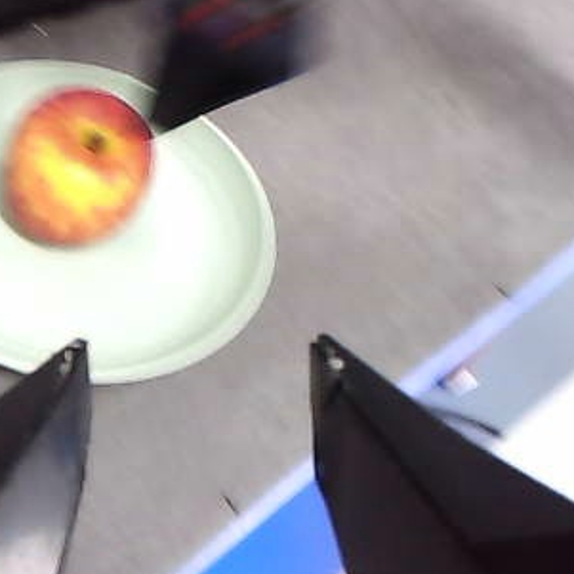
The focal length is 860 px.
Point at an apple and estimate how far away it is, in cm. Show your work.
Location: (79, 166)
Endpoints: (79, 88), (79, 243)
Apparent span = 243 - 88 = 155 px
Physical span ≈ 7.5 cm
Distance from the camera = focal length · physical span / apparent span = 860 · 7.5 / 155 = 41.6 cm
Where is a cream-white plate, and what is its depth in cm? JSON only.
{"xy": [159, 294], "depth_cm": 43.4}
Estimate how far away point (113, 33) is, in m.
0.564
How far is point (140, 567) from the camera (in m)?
0.354
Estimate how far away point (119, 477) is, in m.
0.375
